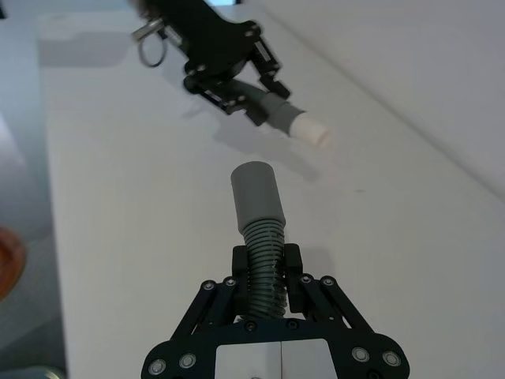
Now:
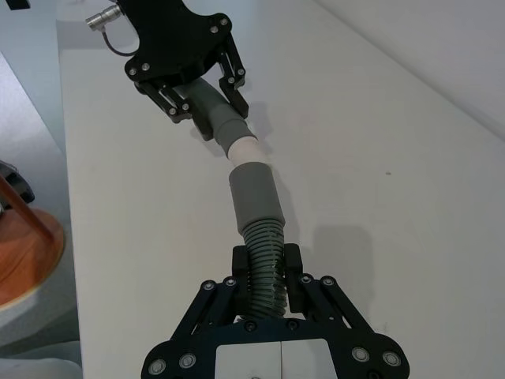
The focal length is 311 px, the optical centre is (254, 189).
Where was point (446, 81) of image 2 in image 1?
[408, 111]
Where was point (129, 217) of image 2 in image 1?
[117, 227]
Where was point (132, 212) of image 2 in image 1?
[120, 222]
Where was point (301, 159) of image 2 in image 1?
[281, 176]
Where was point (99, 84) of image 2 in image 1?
[85, 98]
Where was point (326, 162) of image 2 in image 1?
[304, 179]
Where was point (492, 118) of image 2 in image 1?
[447, 145]
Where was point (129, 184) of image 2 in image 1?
[115, 195]
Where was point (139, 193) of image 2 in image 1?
[126, 204]
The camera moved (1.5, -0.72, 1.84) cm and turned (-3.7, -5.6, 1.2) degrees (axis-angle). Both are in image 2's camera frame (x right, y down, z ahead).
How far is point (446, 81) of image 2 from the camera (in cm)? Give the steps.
Match in image 1: (408, 111)
Lens distortion: small
Corrected for the turn = (408, 111) rotated by (3.7, 5.6, -1.2) degrees = (449, 80)
Disparity in x = 449 - 446 = 3 px, too small to triangulate
Depth ≈ 43.7 cm
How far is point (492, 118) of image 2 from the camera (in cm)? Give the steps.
Match in image 1: (447, 145)
Lens distortion: small
Corrected for the turn = (447, 145) rotated by (3.7, 5.6, -1.2) degrees = (493, 116)
Disparity in y = 116 - 118 = -2 px, too small to triangulate
Depth ≈ 40.0 cm
